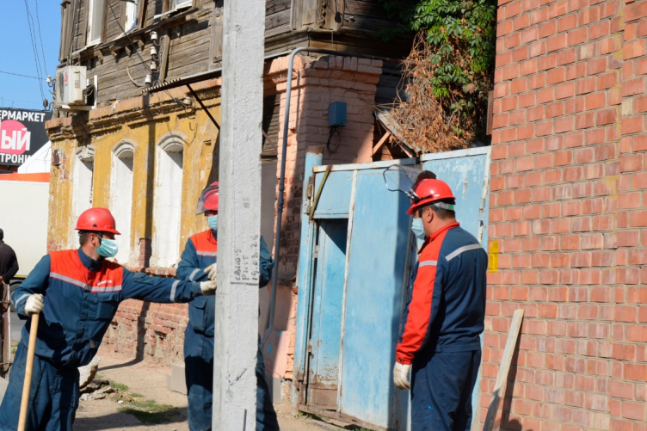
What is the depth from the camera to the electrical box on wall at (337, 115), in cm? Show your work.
Opposite edges: (337, 101), (337, 127)
Physical size across the view: about 28.2 cm
Size in the image = 127 - 101 = 26 px
Focal length: about 930 px
Depth = focal length * physical size / size in the image = 930 * 28.2 / 26 = 1008.7 cm
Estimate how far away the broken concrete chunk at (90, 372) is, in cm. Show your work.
Opposite edges: (97, 354), (79, 390)
Physical size across the view: about 45.4 cm
Size in the image = sqrt((97 - 79)^2 + (390 - 354)^2) = 40 px
Depth = focal length * physical size / size in the image = 930 * 45.4 / 40 = 1055.5 cm
